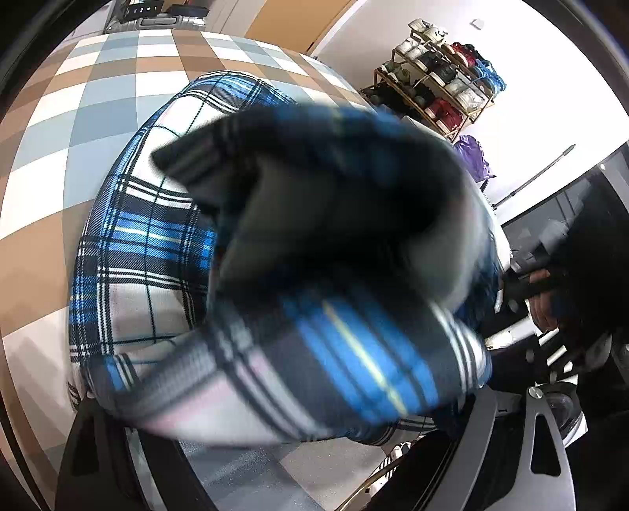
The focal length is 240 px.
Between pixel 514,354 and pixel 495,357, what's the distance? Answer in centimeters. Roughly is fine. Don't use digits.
two centimetres

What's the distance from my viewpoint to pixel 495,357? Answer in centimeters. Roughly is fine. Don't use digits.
fifteen centimetres

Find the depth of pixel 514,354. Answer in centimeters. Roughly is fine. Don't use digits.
thirteen centimetres

